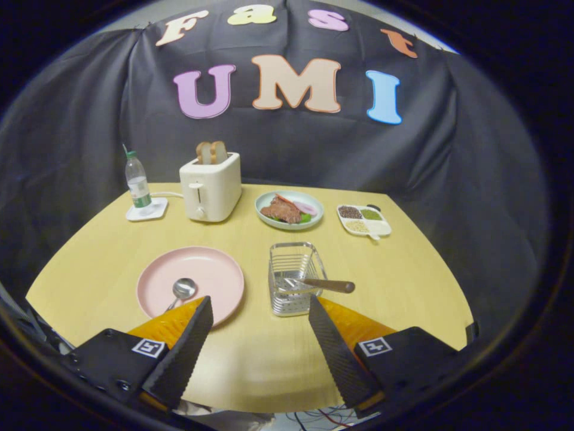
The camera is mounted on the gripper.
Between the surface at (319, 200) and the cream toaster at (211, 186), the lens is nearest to the cream toaster at (211, 186).
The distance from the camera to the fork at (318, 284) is 0.225 meters.
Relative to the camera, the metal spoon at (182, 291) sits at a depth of 0.290 meters.
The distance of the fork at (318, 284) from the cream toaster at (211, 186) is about 0.361 meters.
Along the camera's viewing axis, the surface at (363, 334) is 0.083 meters out.
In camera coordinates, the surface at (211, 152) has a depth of 0.485 meters.
